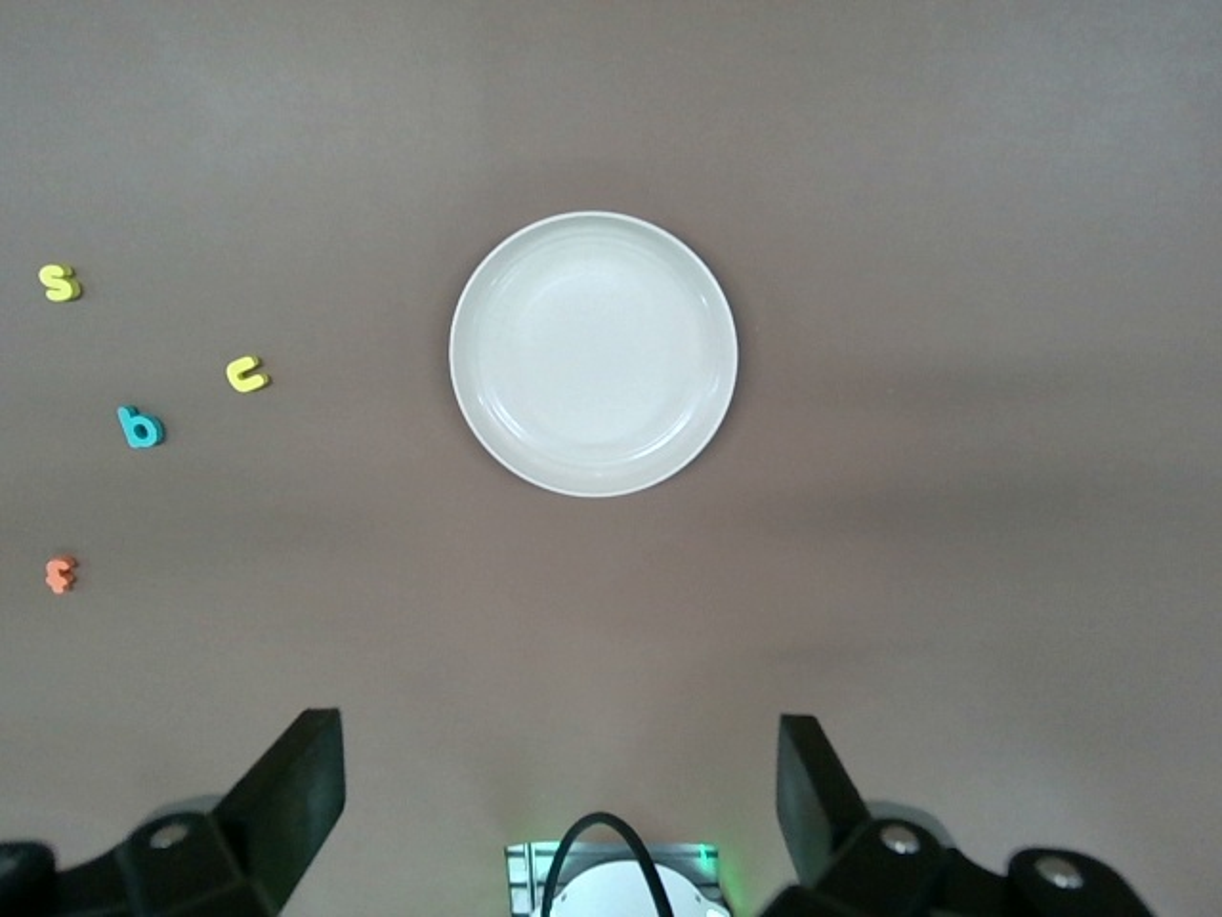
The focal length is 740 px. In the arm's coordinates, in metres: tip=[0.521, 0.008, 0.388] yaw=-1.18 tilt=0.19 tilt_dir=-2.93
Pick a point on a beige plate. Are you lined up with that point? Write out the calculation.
Beige plate: at (594, 356)
Spot straight below the gripper: (612, 384)
Offset right in the picture ≈ -0.012 m
Offset up in the picture ≈ 0.021 m
Picture right, in the arm's axes = (cos(yaw), sin(yaw)) = (cos(-1.18), sin(-1.18)) = (0.381, -0.925)
Picture up, in the arm's axes = (-sin(yaw), cos(yaw)) = (0.925, 0.381)
Move = offset right × picture right + offset up × picture up = -0.012 × (0.381, -0.925) + 0.021 × (0.925, 0.381) = (0.015, 0.019) m
Goal = tip + move = (0.521, 0.008) + (0.015, 0.019) = (0.536, 0.027) m
Length of the move = √(0.015² + 0.019²) = 0.024 m
Lined up (within 0.02 m)? 0.024 ≥ 0.02, so no
